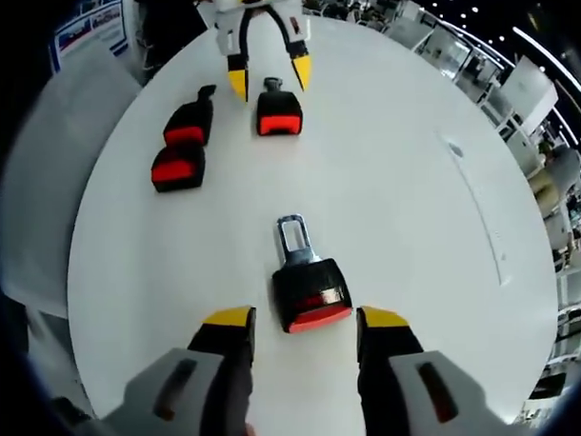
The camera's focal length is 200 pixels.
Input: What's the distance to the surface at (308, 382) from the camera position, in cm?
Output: 12.0
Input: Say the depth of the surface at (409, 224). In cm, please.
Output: 18.9
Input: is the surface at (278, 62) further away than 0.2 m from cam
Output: yes
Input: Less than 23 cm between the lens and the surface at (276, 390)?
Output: yes
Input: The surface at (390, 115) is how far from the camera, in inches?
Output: 10.9
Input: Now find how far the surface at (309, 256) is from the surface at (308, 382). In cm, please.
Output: 10.5
